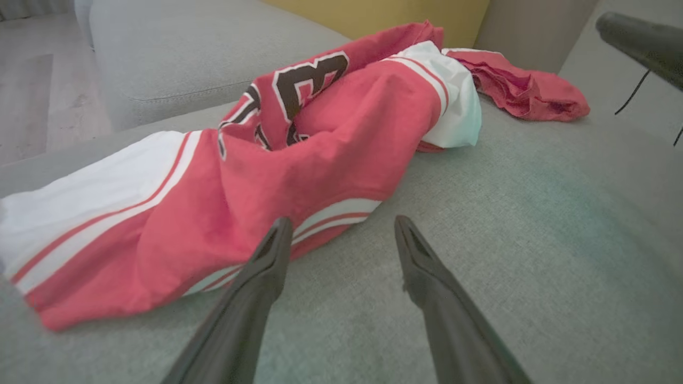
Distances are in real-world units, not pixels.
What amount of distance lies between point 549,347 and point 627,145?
34.0cm

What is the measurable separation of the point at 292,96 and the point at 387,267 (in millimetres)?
133

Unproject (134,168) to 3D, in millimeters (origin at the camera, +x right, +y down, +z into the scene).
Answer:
(-169, -29, 208)

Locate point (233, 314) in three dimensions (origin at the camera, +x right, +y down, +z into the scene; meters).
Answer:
(-0.027, 0.028, 0.065)

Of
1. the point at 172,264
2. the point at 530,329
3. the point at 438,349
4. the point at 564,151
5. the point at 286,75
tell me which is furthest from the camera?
the point at 564,151

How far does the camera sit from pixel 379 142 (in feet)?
0.510

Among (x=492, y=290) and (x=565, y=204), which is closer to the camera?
(x=492, y=290)

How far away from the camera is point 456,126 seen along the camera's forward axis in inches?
8.20

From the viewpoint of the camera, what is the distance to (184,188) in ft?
0.531

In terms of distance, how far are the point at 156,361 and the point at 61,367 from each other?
0.044 m

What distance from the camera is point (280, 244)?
3.44 inches

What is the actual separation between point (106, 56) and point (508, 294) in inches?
29.77

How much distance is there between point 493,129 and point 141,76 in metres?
0.538

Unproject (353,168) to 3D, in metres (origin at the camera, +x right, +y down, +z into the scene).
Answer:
(0.006, -0.020, 0.144)

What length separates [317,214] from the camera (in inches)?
5.42

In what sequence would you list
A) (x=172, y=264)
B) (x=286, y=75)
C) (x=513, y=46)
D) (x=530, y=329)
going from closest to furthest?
(x=172, y=264)
(x=530, y=329)
(x=286, y=75)
(x=513, y=46)

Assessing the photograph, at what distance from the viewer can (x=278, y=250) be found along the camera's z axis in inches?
3.33

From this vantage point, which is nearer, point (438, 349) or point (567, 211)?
point (438, 349)

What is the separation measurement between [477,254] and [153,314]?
0.195 m

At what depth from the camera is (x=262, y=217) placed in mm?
118

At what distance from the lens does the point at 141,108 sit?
15.79 inches

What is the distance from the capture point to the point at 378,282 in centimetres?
15.4
